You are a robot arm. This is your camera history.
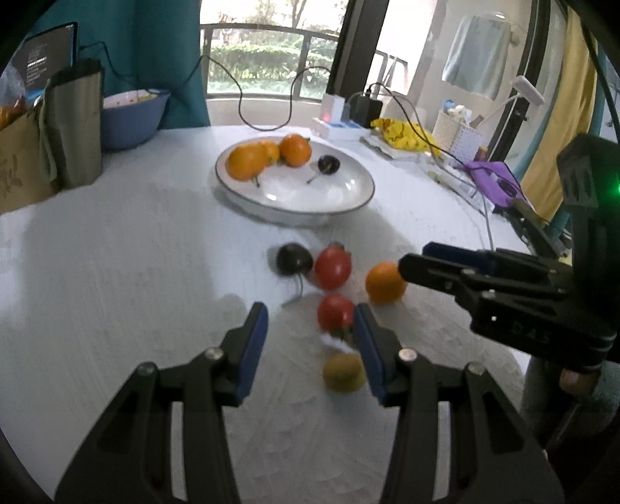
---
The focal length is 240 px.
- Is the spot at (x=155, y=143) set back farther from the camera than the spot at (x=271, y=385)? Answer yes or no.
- yes
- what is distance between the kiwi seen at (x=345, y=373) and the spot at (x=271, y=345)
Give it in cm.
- 5.0 cm
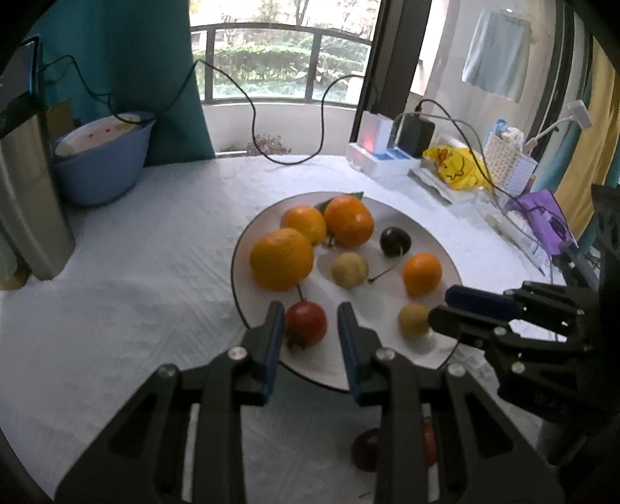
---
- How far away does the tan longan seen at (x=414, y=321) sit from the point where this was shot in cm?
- 14.1 cm
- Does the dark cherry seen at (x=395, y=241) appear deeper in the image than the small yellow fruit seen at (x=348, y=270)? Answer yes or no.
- yes
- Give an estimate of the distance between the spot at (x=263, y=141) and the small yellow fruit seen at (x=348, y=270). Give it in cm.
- 165.5 cm
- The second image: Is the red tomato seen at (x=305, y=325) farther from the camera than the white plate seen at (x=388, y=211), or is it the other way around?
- the white plate
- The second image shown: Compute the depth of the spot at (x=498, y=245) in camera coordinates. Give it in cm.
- 25.8 cm
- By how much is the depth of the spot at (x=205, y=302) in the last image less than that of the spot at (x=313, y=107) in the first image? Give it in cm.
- 156.2 cm
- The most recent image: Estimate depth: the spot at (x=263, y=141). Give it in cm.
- 156.7 cm
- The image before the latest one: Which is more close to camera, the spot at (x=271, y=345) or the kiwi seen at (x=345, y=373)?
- the kiwi seen at (x=345, y=373)
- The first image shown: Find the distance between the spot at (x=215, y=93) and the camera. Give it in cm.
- 145.4 cm
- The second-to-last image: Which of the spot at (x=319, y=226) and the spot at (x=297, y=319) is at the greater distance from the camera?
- the spot at (x=319, y=226)
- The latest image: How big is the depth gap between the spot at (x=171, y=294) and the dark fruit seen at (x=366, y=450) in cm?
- 6.5 cm
